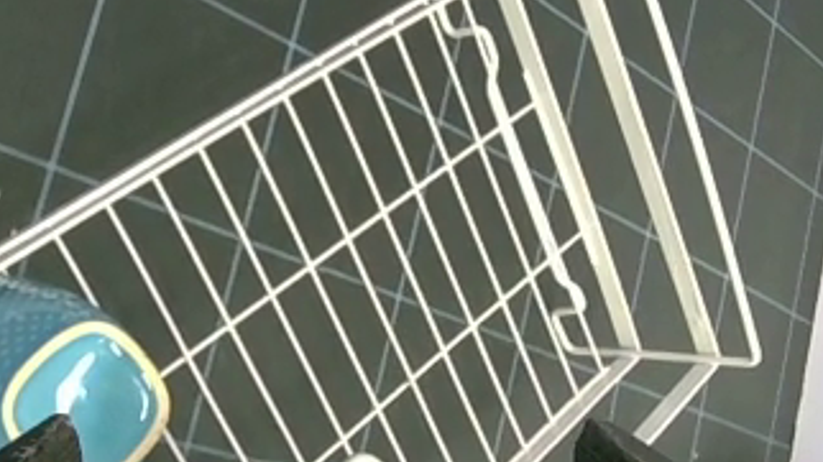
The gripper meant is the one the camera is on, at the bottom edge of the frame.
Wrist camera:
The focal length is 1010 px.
How far would my fingertips travel in a straight line to get to the blue mug at 19,353 (millimetres)? Digits only.
182

